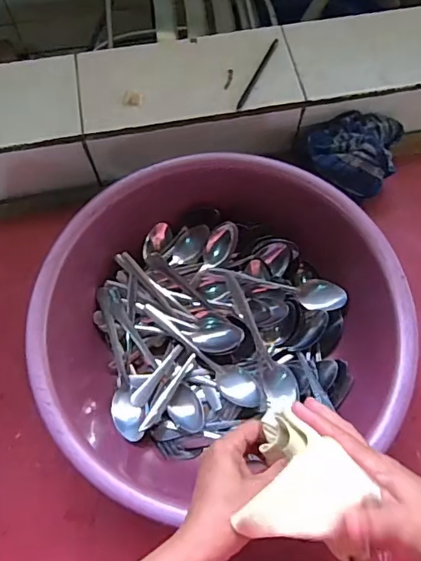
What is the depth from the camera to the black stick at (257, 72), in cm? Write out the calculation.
Opposite edges: (277, 38), (236, 112)
True size across the line of sight: about 11.6 cm
Size in pixels = sqrt((277 - 236)^2 + (112 - 38)^2) = 85 px
Focal length: about 490 px
Distance = focal length * true size / size in pixels = 490 * 11.6 / 85 = 66.9 cm
